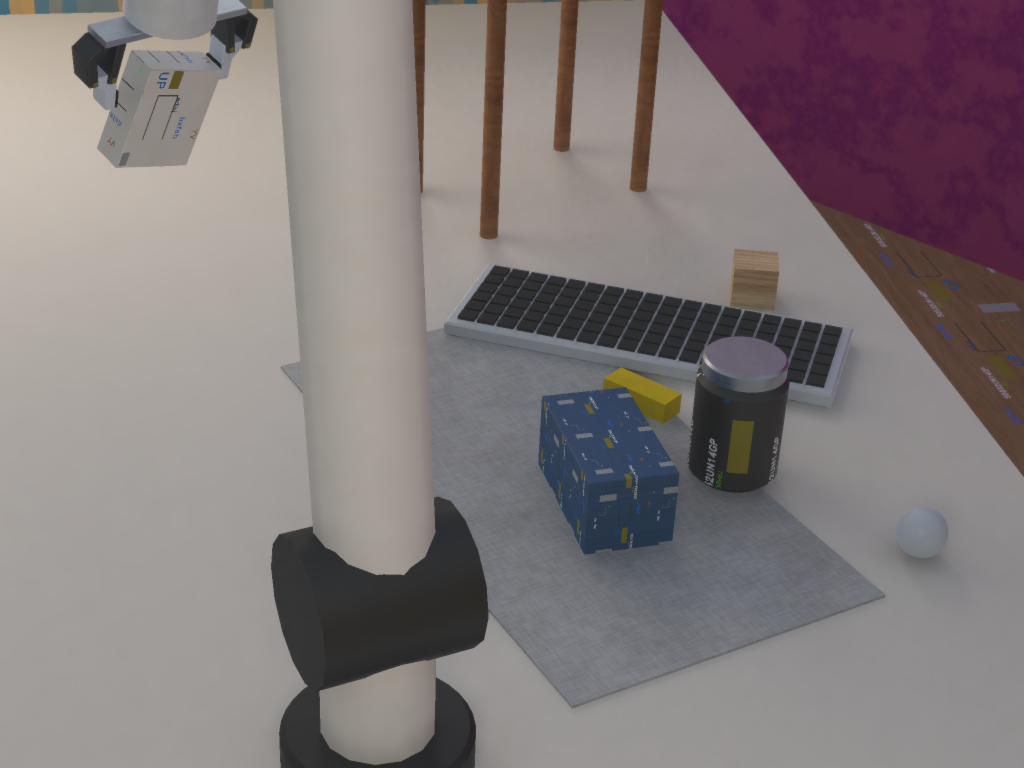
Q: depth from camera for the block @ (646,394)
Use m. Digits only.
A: 1.50
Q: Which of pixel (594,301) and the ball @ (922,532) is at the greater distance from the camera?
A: pixel (594,301)
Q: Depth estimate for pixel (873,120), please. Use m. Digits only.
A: 3.94
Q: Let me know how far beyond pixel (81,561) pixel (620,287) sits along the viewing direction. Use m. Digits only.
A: 0.38
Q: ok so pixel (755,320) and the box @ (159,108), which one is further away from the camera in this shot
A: pixel (755,320)
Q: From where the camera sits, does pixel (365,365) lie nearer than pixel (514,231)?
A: Yes.
